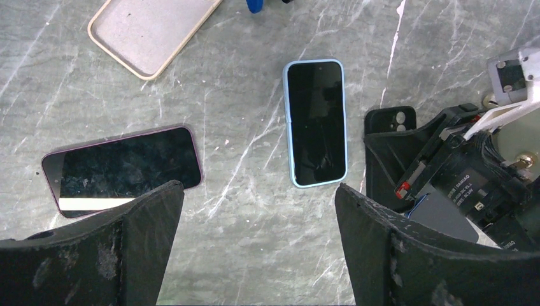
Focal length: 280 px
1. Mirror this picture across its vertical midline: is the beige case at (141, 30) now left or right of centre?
Right
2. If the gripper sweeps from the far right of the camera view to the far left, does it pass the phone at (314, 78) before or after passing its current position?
Before
